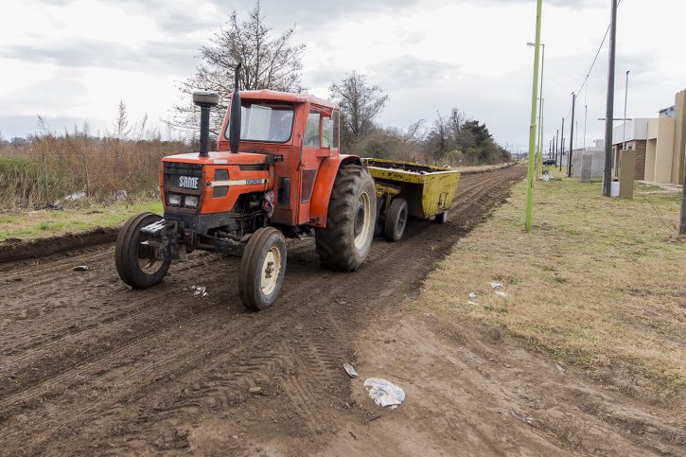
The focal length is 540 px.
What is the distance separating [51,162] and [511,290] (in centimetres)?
1110

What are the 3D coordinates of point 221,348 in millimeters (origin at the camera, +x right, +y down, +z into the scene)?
(-1021, 1002, 4525)

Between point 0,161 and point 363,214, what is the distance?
9041mm

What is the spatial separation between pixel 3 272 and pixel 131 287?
6.57ft

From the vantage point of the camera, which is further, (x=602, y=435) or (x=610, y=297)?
(x=610, y=297)

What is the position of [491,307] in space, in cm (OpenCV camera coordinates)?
(162, 86, 603)

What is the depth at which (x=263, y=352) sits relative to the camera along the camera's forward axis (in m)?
4.51

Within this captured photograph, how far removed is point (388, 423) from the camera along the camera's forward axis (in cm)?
362

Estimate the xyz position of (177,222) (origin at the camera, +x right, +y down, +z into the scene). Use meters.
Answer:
(-1.67, -0.06, 5.35)

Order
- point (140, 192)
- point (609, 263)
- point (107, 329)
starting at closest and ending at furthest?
point (107, 329)
point (609, 263)
point (140, 192)

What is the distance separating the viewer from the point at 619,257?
29.4ft

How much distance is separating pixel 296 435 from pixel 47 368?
2019 mm

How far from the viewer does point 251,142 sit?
21.3 ft

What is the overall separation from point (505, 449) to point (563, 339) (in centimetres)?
204

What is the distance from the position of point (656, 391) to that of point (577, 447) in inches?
44.7

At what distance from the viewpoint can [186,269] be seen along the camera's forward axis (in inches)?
276

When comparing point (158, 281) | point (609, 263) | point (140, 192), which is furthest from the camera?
point (140, 192)

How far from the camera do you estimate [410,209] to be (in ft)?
35.3

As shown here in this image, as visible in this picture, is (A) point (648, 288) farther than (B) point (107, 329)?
Yes

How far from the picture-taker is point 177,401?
11.9 ft

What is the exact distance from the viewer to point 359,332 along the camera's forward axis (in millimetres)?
5161

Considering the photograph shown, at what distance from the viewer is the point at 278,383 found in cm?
399
